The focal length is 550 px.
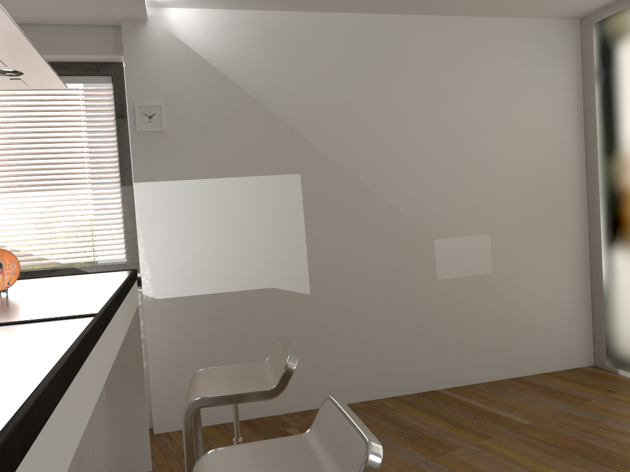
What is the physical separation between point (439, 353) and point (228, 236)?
5.85 ft

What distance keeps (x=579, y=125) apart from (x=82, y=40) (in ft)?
12.1

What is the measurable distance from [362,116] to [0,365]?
3143mm

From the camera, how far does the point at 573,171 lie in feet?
14.1

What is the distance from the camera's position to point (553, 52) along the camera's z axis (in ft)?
13.8

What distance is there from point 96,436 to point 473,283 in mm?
2768

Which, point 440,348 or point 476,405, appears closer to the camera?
point 476,405

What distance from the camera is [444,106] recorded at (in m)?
4.01

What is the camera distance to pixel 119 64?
3695 mm

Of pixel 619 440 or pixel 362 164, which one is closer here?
pixel 619 440

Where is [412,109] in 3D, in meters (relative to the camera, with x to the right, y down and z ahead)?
(0.71, -0.92, 3.95)

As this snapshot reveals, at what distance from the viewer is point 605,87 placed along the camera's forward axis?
13.3ft

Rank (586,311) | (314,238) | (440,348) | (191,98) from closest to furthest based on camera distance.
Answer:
(191,98), (314,238), (440,348), (586,311)

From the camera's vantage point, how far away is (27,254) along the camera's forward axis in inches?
143

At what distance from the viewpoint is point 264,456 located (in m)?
1.47

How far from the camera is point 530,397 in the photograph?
12.4 ft

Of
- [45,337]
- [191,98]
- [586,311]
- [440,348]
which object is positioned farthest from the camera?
[586,311]

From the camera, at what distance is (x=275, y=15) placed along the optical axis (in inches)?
145

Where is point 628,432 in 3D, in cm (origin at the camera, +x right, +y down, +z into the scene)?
(181, 113, 314)

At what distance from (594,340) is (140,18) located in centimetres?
411

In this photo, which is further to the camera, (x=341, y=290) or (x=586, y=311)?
(x=586, y=311)

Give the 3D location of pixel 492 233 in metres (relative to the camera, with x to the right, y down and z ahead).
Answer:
(1.35, -0.02, 4.14)

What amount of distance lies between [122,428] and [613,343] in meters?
3.53
